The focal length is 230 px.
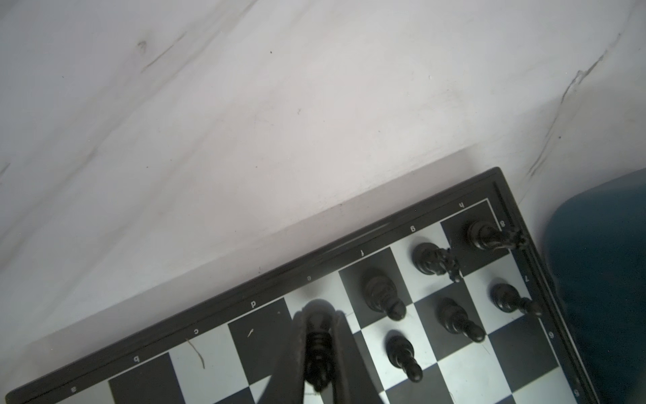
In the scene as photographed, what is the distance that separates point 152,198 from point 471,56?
0.847ft

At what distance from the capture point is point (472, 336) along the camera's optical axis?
118 millimetres

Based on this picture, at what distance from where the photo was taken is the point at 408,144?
169mm

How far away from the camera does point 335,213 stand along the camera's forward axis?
0.162m

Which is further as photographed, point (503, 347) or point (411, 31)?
point (411, 31)

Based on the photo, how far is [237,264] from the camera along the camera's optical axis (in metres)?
0.156

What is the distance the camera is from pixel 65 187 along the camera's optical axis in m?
0.154

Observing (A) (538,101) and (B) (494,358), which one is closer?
(B) (494,358)

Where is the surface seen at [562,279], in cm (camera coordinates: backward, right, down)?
(-15.0, 16.0, 5.1)

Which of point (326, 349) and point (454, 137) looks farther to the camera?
point (454, 137)

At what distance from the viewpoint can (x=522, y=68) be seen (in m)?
0.179

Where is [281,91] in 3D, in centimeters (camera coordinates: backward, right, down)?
(-16.8, -2.9, -7.3)

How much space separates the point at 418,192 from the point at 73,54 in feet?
0.875

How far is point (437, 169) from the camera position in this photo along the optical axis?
168mm

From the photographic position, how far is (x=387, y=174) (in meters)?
0.166

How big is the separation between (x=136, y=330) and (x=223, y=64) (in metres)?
0.182

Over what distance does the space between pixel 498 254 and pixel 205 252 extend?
19.3 cm

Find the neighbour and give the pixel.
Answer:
(382, 292)
